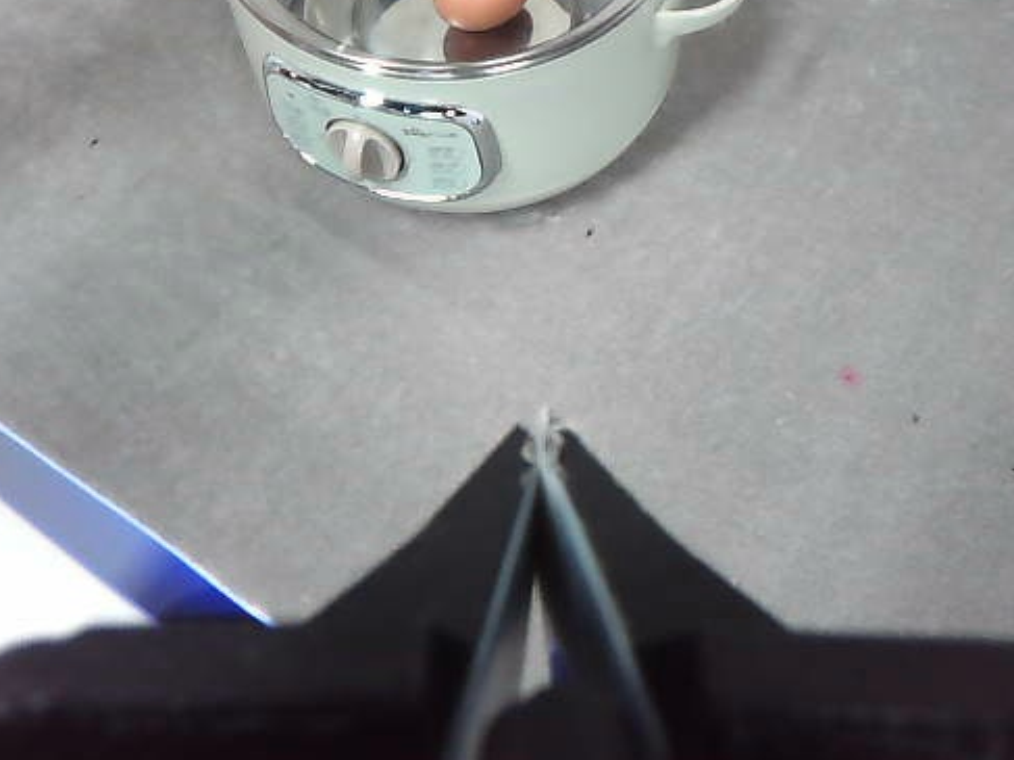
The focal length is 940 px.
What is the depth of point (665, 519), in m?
0.455
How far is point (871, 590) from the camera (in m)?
0.438
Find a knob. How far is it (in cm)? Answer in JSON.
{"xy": [369, 155], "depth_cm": 44.6}
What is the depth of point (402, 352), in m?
0.496
